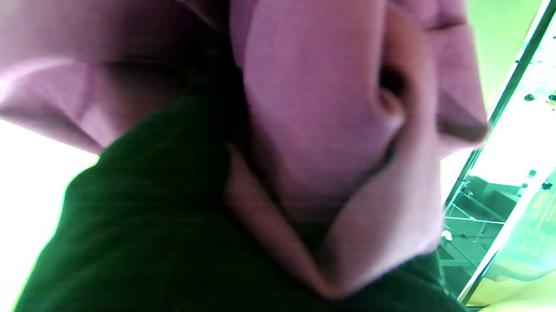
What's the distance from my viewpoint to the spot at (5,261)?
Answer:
Seen from the camera, the spot at (5,261) lies at a depth of 46.8cm.
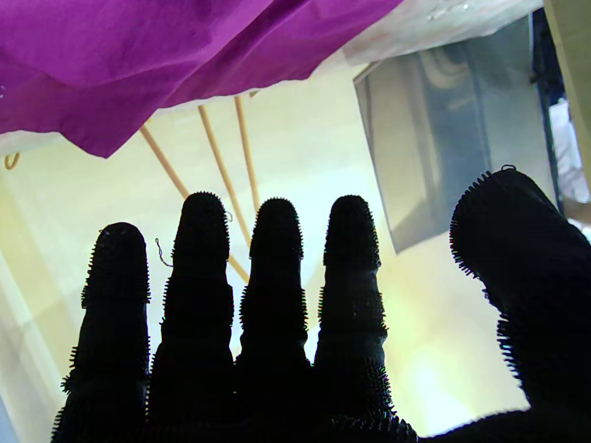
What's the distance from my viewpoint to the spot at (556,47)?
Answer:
Seen from the camera, the spot at (556,47) lies at a depth of 32.7cm.
